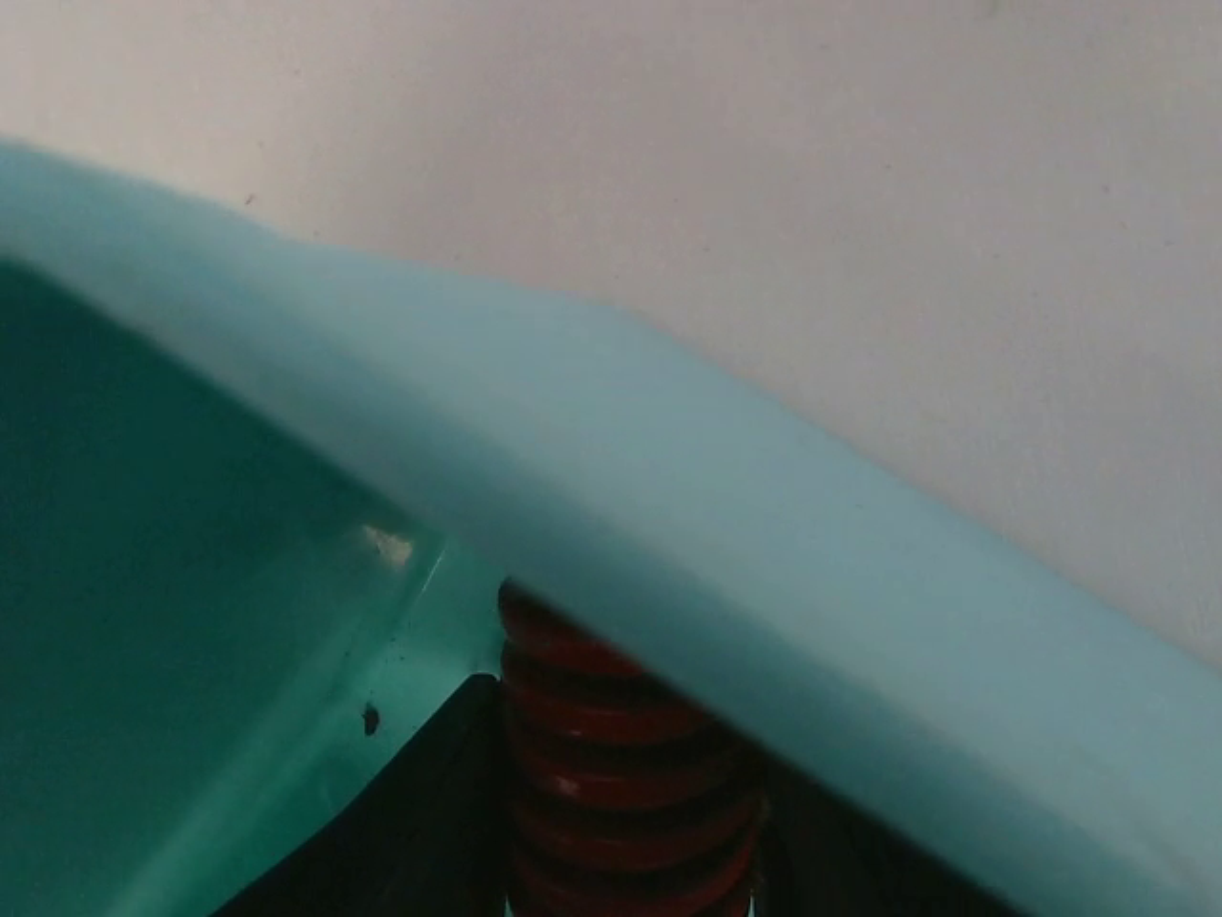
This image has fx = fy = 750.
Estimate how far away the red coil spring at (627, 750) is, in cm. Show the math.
Actual size ≈ 2.7 cm
Edges: (509, 752), (754, 748)
Apparent size = √((754 - 509)² + (752 - 748)²) = 245 px
Depth = focal length · actual size / apparent size = 750 · 2.7 / 245 = 8.3 cm
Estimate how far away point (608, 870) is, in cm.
7.7
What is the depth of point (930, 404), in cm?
8.7
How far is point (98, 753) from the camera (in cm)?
12.6
